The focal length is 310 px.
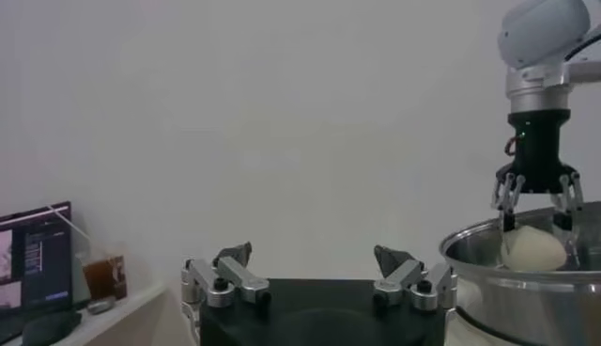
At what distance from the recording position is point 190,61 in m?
0.71

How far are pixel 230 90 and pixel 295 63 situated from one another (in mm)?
160

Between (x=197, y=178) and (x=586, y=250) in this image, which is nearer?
(x=586, y=250)

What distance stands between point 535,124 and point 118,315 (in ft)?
2.44

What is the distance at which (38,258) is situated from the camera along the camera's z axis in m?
0.72

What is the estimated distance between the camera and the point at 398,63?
68.6 centimetres

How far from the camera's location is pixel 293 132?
70.2cm

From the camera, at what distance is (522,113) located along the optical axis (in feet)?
1.28

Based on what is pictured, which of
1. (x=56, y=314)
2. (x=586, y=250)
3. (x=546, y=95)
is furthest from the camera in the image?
(x=56, y=314)

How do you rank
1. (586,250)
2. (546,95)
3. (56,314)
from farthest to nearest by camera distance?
(56,314) → (586,250) → (546,95)

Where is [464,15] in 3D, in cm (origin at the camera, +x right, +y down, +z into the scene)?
(36.3, -35.4, 68.4)

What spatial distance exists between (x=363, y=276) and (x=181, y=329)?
0.45 m

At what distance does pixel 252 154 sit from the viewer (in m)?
0.71

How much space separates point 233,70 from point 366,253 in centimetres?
51.6

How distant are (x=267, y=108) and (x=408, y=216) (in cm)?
40.0

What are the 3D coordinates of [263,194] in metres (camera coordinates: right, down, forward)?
(-0.089, 0.045, 0.711)

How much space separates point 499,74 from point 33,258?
45.20 inches

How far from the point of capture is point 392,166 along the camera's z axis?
0.69 metres

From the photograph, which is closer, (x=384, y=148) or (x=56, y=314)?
(x=56, y=314)

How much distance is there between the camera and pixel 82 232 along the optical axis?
2.351 feet

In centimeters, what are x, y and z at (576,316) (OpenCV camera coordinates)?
(23.7, 12.2, 26.5)

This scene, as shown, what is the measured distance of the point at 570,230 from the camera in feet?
1.42

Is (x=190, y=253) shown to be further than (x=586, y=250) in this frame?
Yes
